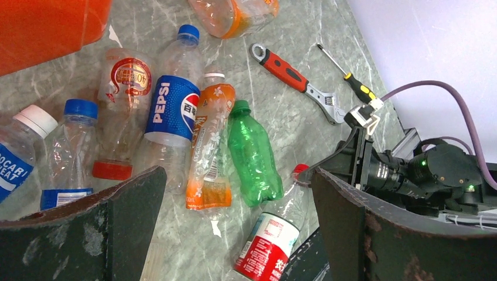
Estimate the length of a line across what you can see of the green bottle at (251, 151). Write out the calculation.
True span ≈ 5.8 cm
Endpoints: (232, 157), (270, 146)
Span in pixels = √((270 − 232)² + (157 − 146)²) = 40 px
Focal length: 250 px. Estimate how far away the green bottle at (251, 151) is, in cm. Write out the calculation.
Distance from the camera = focal length × true span / span in pixels = 250 × 5.8 / 40 = 36.2 cm
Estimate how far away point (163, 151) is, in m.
0.29
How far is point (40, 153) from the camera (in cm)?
25.4
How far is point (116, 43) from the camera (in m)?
0.34
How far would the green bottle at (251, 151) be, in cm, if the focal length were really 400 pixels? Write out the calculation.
Distance from the camera = focal length × true span / span in pixels = 400 × 5.8 / 40 = 58.0 cm
